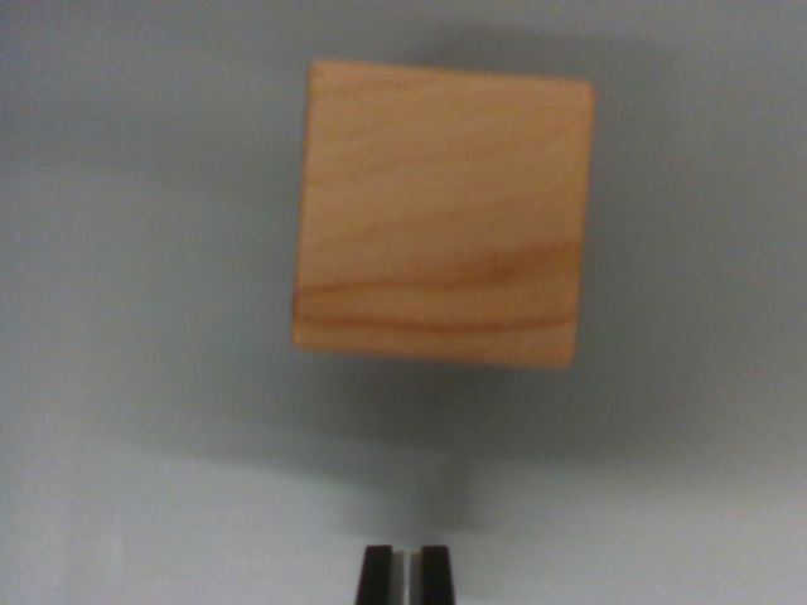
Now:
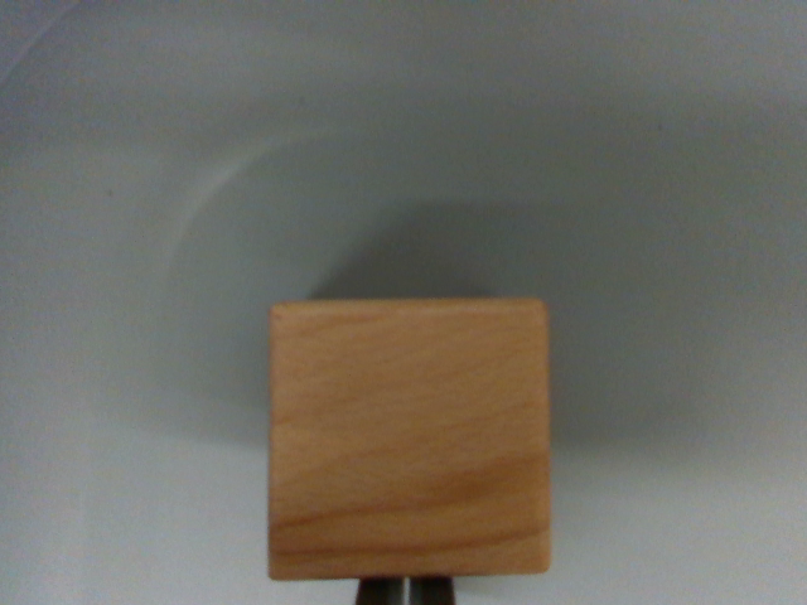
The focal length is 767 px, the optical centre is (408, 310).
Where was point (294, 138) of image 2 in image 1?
out of view
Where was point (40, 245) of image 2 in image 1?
out of view
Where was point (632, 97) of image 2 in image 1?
out of view
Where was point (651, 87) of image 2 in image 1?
out of view
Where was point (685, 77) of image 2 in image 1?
out of view
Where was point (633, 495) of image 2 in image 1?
[640, 169]
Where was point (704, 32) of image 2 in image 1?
out of view
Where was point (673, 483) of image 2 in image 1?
[681, 156]
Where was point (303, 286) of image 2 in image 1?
out of view
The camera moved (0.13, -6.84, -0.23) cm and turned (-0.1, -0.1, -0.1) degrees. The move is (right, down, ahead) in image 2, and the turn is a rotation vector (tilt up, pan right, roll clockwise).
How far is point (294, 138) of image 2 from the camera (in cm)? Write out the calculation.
Match in image 1: out of view, so can't triangulate
Depth by eye: about 15.9 cm
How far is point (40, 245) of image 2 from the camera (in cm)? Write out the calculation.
Match in image 1: out of view, so can't triangulate
Depth by eye: about 15.8 cm
